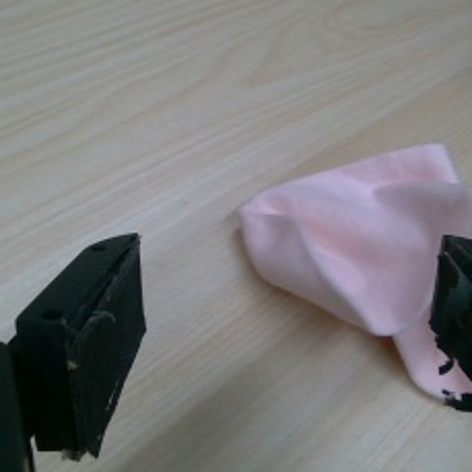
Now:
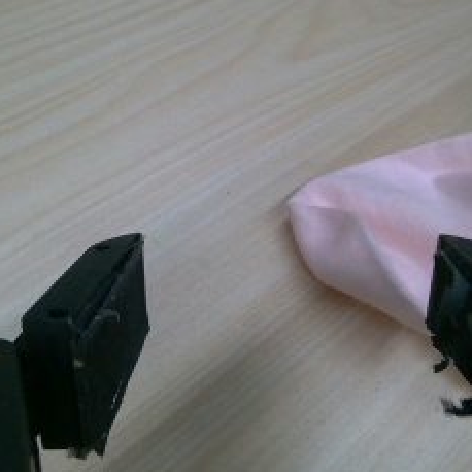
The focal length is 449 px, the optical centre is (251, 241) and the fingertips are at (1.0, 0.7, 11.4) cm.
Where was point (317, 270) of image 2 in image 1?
[263, 271]
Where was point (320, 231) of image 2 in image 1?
[266, 236]
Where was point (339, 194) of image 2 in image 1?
[285, 203]
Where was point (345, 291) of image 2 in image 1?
[289, 290]
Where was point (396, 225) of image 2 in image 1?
[335, 230]
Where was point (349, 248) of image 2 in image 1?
[287, 248]
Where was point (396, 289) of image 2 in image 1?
[329, 283]
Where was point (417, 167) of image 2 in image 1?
[358, 180]
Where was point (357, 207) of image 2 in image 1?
[301, 214]
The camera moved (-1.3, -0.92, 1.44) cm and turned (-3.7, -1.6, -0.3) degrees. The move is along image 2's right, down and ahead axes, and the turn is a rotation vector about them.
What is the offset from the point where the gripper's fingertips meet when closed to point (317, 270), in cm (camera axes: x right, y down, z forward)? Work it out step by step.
Same point in image 1: (263, 271)
Lens distortion: small
With the camera's turn undone = (263, 271) rotated by (3.7, 1.6, 0.3) degrees = (275, 242)
Parallax in x = 275 − 317 = -42 px
Pixels from centre = 275 − 251 = 24 px
Depth = (focal length × move right − pixels from centre × move ahead) ÷ parallax = (449 × (-1.3) − 24 × 1.44) ÷ (-42) = (-583.7 − 34.56) ÷ (-42) = -618.26 ÷ (-42) = 14.7 cm
Right of the camera = (x − centre x) × depth ÷ focal length = (317 − 251) × 14.7 ÷ 449 = 2.2 cm
Down from the camera = (y − centre y) × depth ÷ focal length = (270 − 241) × 14.7 ÷ 449 = 0.9 cm
Offset = (right, down, depth) − fingertips = (2.2, 0.9, 14.7) − (1.0, 0.7, 11.4) = (1.2, 0.2, 3.3) cm
Between the fingers? no
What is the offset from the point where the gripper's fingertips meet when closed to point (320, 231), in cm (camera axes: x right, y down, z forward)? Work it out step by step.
Same point in image 1: (266, 236)
Lens distortion: small
With the camera's turn undone = (266, 236) rotated by (3.7, 1.6, 0.3) degrees = (279, 207)
Parallax in x = 279 − 320 = -41 px
Pixels from centre = 279 − 251 = 28 px
Depth = (focal length × move right − pixels from centre × move ahead) ÷ parallax = (449 × (-1.3) − 28 × 1.44) ÷ (-41) = (-583.7 − 40.32) ÷ (-41) = -624.02 ÷ (-41) = 15.2 cm
Right of the camera = (x − centre x) × depth ÷ focal length = (320 − 251) × 15.2 ÷ 449 = 2.3 cm
Down from the camera = (y − centre y) × depth ÷ focal length = (231 − 241) × 15.2 ÷ 449 = -0.3 cm
Offset = (right, down, depth) − fingertips = (2.3, -0.3, 15.2) − (1.0, 0.7, 11.4) = (1.3, -1.0, 3.8) cm
Between the fingers? no
